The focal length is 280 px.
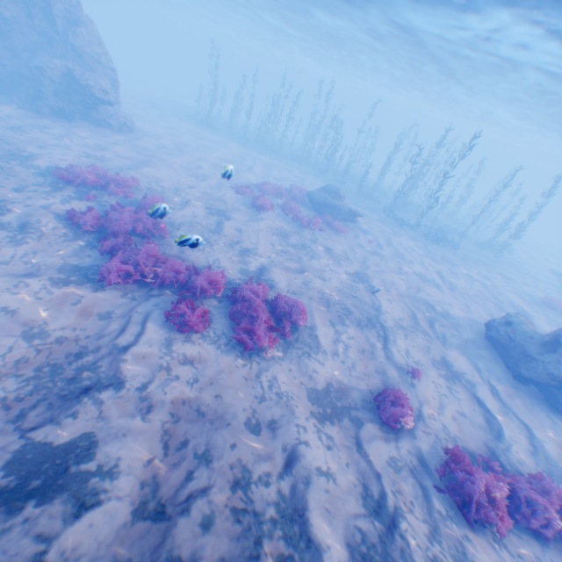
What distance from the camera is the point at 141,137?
21.0 m

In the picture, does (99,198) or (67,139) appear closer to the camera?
(99,198)

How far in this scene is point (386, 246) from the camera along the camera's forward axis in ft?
60.8

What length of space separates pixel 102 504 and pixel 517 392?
12.4 metres

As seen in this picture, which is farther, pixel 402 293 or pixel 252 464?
pixel 402 293

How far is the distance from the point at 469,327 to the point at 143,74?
80285mm

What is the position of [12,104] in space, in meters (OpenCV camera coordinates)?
(-16.83, -11.04, 17.62)

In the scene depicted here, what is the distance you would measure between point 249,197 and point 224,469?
15.4m

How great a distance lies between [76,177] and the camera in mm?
11734

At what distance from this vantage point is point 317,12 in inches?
1000

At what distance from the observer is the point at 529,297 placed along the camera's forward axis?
63.9 feet

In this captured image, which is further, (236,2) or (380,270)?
(236,2)

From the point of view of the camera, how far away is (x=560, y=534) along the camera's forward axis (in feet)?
18.8

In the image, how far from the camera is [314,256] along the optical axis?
13648mm

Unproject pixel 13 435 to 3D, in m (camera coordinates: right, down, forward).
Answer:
(-4.08, 2.35, 4.29)

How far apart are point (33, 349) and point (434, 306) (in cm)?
1458

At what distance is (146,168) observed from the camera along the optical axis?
16.1 metres

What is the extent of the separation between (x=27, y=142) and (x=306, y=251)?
578 inches

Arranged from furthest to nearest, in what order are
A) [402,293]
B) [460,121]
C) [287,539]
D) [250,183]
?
[460,121] → [250,183] → [402,293] → [287,539]

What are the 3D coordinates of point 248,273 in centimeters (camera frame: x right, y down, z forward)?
(-124, -28, 1057)

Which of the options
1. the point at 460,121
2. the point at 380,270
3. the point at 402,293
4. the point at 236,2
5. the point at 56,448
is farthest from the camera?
the point at 460,121

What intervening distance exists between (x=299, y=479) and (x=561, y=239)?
3308 inches

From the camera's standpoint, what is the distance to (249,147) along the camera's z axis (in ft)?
103
